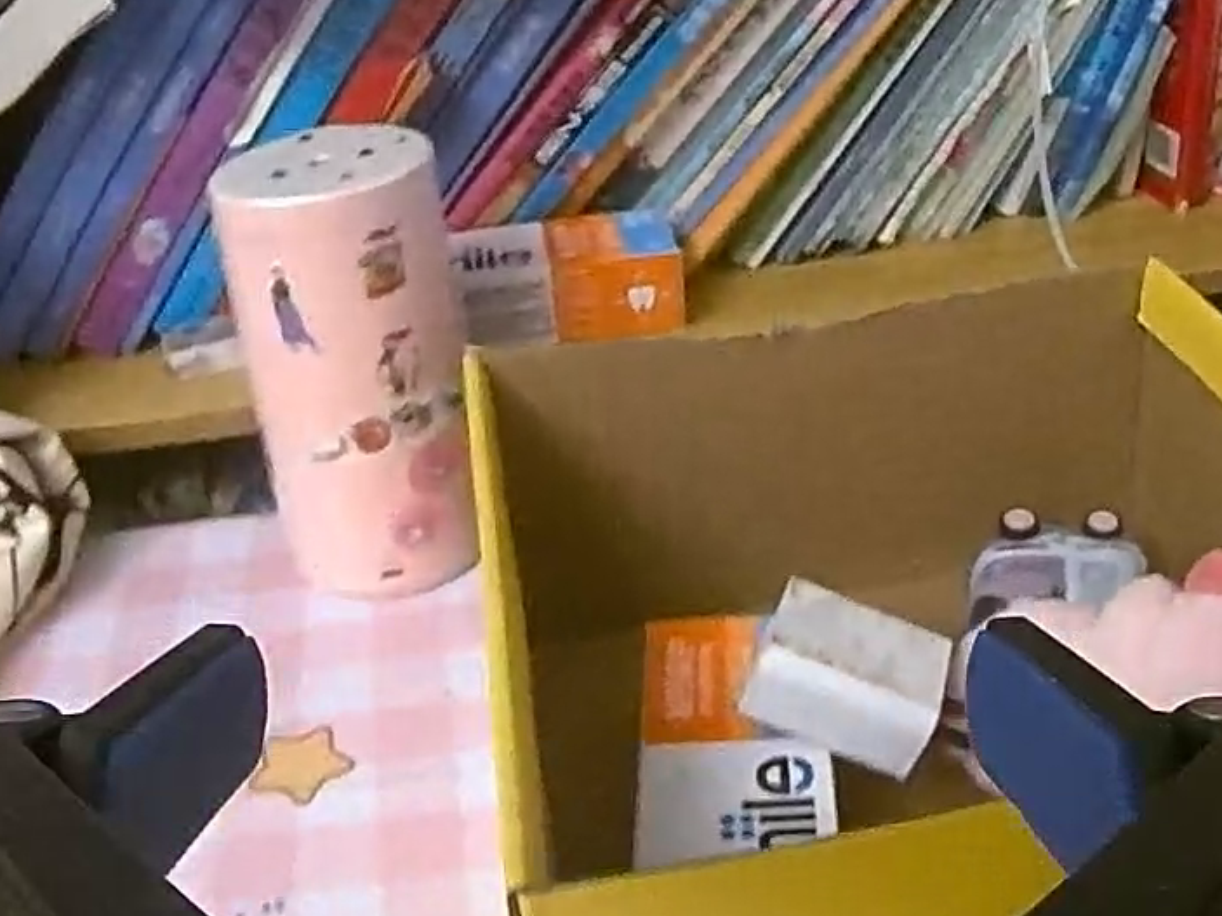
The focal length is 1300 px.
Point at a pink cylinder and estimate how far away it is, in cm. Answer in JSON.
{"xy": [332, 221], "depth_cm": 42.4}
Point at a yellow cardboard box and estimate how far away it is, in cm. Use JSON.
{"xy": [680, 473], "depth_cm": 43.1}
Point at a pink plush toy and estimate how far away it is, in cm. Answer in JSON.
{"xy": [1210, 637], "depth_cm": 30.8}
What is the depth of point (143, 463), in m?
0.582
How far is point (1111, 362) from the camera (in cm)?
43.6
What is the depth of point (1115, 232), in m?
0.638
